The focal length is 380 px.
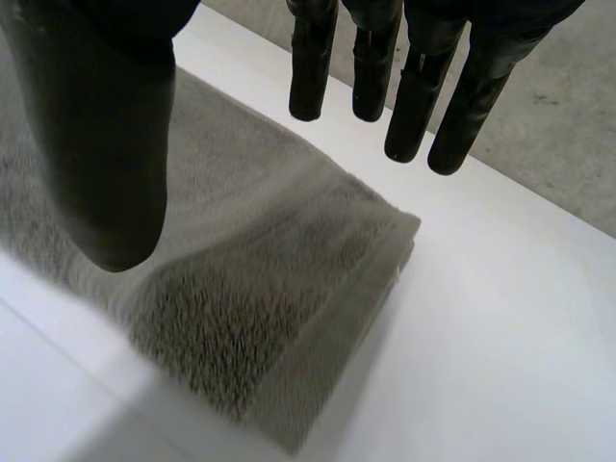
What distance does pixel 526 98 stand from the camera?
0.50m

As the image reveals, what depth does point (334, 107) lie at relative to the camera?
0.52 meters

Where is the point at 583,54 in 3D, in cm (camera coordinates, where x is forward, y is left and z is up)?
(45.6, -33.9, 21.1)

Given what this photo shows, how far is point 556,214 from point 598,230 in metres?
0.08

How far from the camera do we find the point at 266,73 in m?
0.53

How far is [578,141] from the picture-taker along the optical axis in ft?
1.62

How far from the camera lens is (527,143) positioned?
0.52 meters

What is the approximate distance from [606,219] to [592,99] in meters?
0.17

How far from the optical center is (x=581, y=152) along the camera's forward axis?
498mm

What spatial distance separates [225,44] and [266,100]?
0.15m

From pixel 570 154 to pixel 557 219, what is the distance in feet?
0.30

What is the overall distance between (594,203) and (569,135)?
103 millimetres

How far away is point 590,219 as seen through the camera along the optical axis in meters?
0.53

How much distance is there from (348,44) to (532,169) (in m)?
0.32

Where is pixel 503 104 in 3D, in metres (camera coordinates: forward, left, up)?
(0.514, -0.272, 0.169)

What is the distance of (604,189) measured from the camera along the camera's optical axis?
50.4 cm

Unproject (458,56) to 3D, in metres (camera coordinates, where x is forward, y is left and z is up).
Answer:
(0.513, -0.210, 0.234)

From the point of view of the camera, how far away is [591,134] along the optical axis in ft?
1.59
